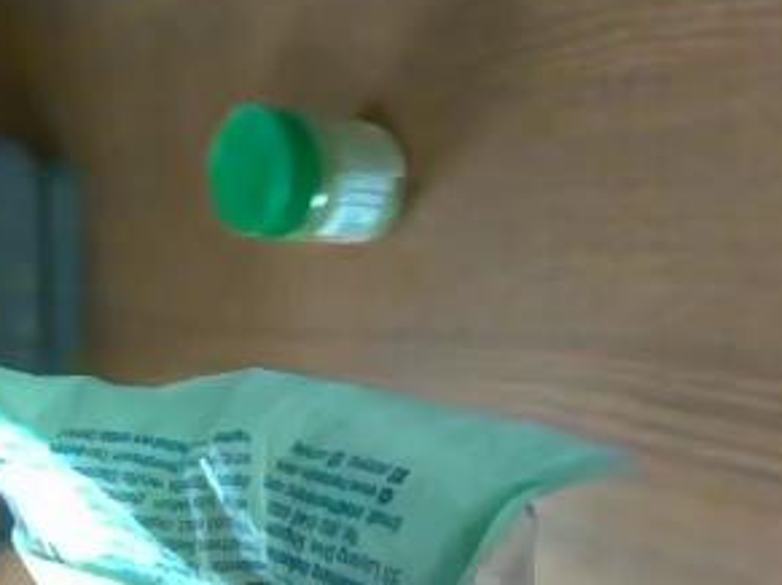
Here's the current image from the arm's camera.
(1) The green packet is staying where it is; to get the jar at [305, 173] there, must it go farther from the camera or closer to it?
Solution: Closer
(2) Image-space vertical direction needed to move the green packet onto the jar: up or down?
Solution: Up
(3) Based on the photo, is the jar too wide to grip with fingers that open to 1 in? (Y/N)
Solution: Y
